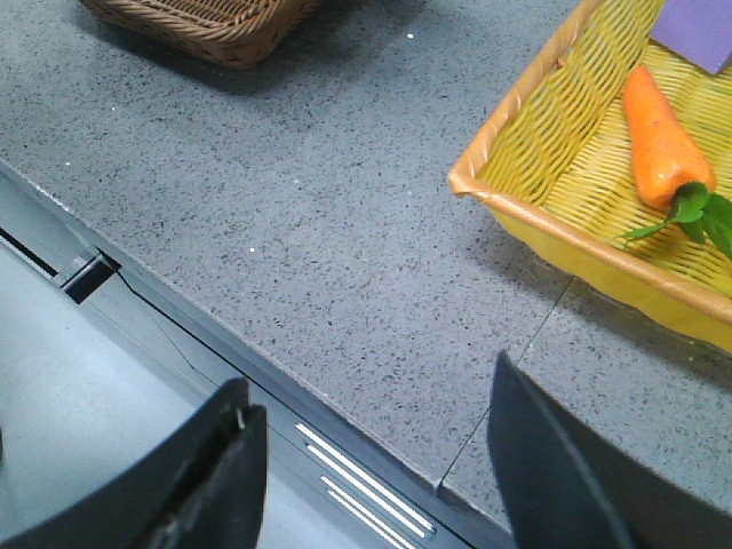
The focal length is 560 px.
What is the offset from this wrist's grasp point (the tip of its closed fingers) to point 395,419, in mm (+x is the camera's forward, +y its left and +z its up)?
(189, -15, -54)

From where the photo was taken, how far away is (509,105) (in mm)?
323

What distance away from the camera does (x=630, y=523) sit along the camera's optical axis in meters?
0.063

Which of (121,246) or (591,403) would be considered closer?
(591,403)

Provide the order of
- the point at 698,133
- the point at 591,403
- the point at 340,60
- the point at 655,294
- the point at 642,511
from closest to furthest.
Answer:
the point at 642,511, the point at 655,294, the point at 591,403, the point at 698,133, the point at 340,60

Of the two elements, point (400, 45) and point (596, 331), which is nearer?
point (596, 331)

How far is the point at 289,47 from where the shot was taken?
1.559 ft

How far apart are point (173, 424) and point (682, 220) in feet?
3.697

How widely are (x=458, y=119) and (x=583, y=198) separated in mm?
117

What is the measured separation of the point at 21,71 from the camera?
1.545ft

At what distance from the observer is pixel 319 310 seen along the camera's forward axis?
343 millimetres

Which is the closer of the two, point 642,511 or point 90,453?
point 642,511

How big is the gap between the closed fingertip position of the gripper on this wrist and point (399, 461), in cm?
19.4

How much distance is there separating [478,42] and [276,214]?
234 mm

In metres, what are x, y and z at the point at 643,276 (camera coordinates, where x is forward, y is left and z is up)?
(0.256, -0.127, -0.007)

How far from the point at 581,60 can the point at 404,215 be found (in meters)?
0.159

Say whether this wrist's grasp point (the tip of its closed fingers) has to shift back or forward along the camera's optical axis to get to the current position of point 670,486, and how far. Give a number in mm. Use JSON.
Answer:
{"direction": "back", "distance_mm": 45}

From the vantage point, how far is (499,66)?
17.88 inches

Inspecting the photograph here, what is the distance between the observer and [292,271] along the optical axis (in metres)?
0.358

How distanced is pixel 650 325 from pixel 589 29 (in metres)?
0.206

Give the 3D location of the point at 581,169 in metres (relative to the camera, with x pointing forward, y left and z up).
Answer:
(0.372, -0.144, 0.060)

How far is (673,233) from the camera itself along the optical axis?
1.103 ft

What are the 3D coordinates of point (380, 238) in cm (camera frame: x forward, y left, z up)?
(37.0, -1.2, 1.5)

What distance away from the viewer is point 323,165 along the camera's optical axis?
405 mm

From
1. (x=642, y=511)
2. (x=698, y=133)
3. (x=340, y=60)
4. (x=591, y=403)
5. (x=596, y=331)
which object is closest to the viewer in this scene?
(x=642, y=511)

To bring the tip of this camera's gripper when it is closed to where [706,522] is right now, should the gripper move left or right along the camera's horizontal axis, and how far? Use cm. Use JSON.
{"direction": "right", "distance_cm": 3.5}

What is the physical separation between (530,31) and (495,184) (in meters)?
0.237
